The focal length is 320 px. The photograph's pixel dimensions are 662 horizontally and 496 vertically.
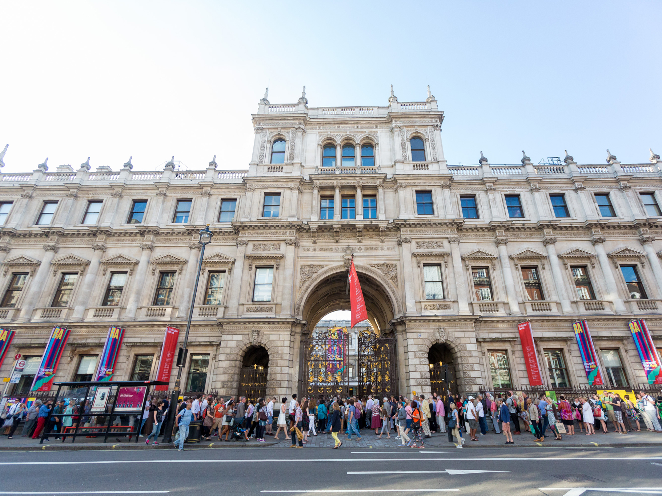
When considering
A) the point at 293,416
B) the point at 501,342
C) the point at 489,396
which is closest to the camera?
the point at 293,416

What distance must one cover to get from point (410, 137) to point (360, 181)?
6636 mm

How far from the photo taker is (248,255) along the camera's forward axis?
72.1 ft

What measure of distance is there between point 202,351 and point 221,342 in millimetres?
1596

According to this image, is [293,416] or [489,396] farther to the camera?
[489,396]

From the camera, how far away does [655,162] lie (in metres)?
25.0

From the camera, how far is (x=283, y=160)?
26.4m

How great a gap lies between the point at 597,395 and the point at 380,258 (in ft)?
46.5

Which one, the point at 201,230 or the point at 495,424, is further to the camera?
the point at 201,230

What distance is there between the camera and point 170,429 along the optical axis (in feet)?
44.8

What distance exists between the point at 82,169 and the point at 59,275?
9102 mm

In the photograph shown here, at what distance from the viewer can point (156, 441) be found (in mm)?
13885

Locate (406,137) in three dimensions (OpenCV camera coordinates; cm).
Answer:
(621, -907, 2630)

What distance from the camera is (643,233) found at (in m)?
22.1

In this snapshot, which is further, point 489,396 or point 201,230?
point 201,230

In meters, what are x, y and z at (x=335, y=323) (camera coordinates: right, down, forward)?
(0.83, 13.57, 58.50)

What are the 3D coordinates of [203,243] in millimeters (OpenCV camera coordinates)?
(-6551, -243, 16785)

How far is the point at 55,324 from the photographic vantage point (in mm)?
21231

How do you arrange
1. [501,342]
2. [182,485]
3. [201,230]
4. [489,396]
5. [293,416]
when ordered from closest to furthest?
[182,485]
[293,416]
[489,396]
[501,342]
[201,230]

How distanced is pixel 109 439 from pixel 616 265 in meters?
31.3

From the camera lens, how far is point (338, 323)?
209ft

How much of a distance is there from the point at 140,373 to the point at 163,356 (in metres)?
3.01

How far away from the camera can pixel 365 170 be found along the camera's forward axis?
25.2m
